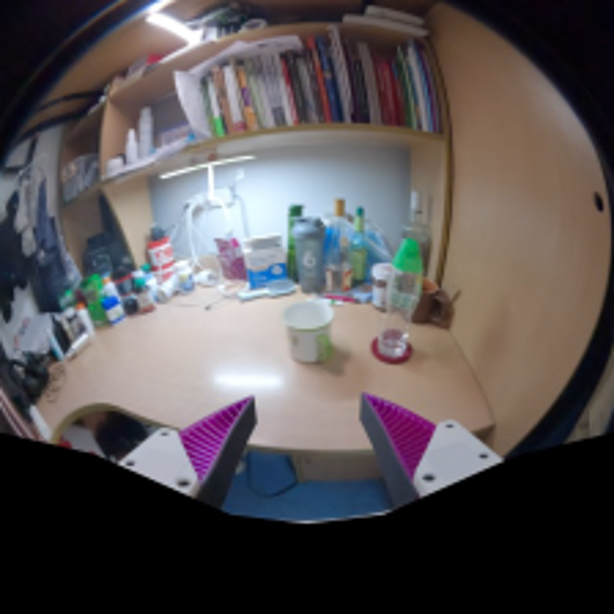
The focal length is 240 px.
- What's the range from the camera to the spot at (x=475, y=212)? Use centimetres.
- approximately 37.4 centimetres
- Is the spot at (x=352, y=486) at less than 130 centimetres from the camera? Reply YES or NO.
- YES
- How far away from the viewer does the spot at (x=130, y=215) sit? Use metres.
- approximately 0.631 metres
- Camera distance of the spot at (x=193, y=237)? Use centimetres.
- approximately 91.6 centimetres
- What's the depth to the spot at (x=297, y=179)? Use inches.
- approximately 31.4 inches
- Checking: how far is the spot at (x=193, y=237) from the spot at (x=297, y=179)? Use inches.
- approximately 19.6 inches
